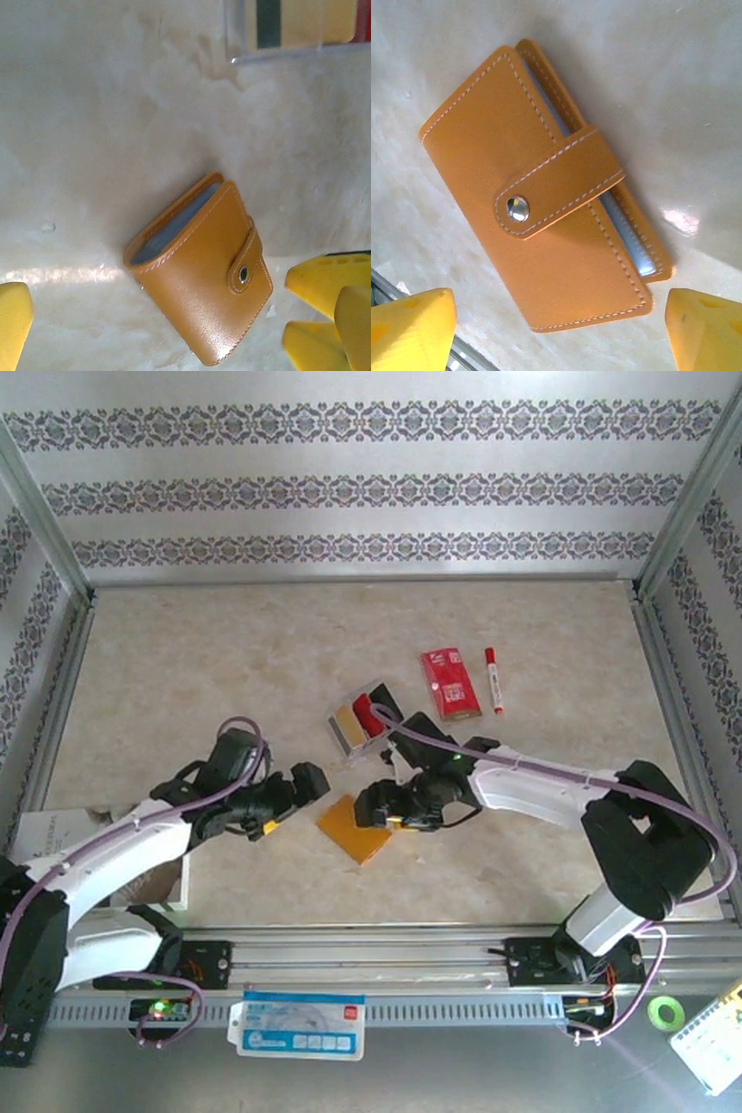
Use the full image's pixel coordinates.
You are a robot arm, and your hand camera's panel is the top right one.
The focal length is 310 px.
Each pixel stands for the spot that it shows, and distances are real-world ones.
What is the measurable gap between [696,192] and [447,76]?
0.410 ft

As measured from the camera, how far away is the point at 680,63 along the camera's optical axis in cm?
9.3

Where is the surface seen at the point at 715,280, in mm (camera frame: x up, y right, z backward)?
(-34, 57, -108)

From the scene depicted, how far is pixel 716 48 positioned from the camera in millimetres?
86

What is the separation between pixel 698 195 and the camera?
10.2cm

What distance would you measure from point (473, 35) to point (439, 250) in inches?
5.50

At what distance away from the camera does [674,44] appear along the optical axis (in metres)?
0.09

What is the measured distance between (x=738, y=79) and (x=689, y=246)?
5.8 cm

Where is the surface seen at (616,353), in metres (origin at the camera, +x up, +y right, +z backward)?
(-0.082, 0.029, -0.146)

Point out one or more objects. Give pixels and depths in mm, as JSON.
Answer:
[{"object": "closed card holder", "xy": [536, 186], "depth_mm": 105}]

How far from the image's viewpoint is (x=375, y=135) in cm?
20.5

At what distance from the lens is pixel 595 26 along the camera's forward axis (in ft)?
0.34

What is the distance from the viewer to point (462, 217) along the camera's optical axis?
0.18m

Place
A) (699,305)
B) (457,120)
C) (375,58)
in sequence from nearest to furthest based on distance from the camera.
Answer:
(699,305), (457,120), (375,58)

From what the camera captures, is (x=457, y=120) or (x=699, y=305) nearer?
(x=699, y=305)

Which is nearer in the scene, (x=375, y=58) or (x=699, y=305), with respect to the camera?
(x=699, y=305)

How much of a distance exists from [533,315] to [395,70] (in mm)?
151

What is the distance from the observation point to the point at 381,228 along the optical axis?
9.68 inches
